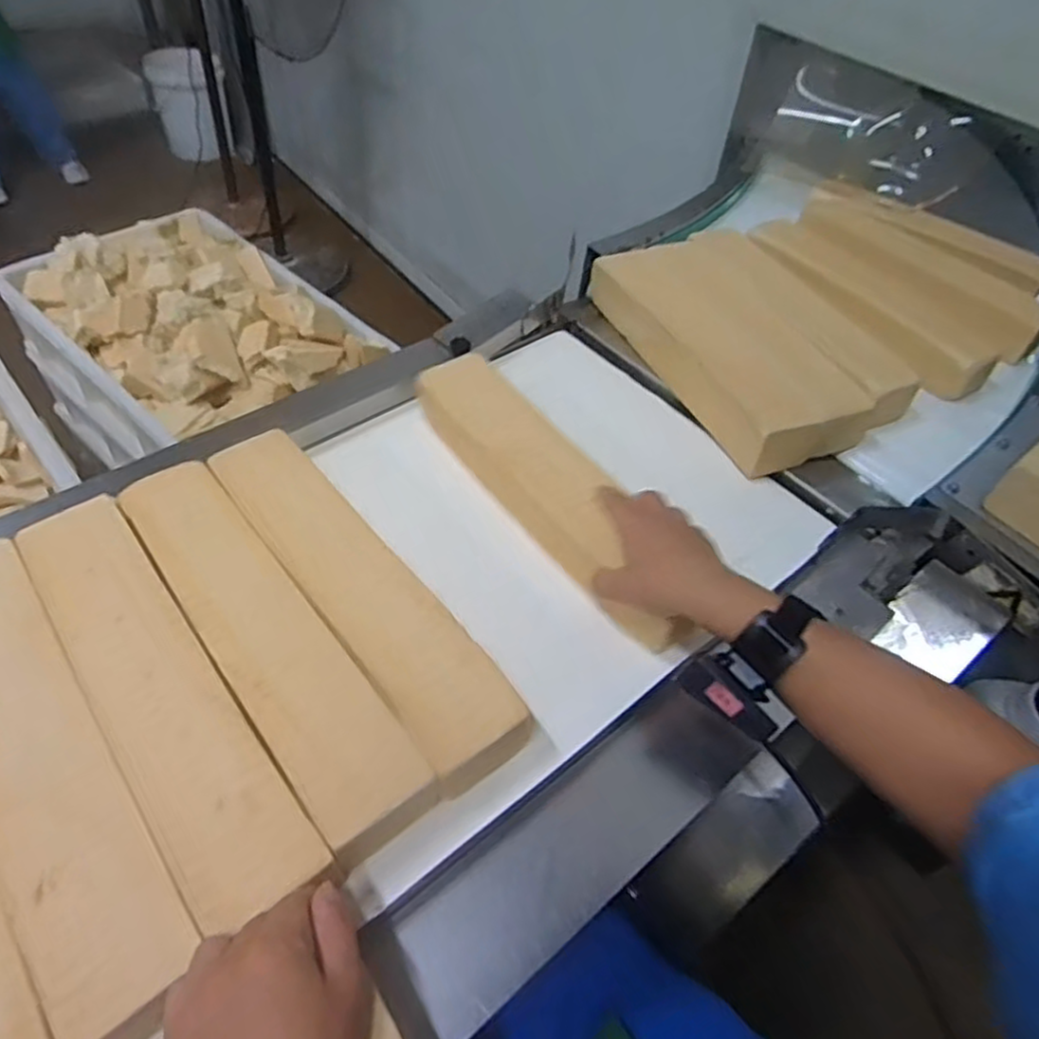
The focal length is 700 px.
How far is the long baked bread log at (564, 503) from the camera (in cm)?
63.9
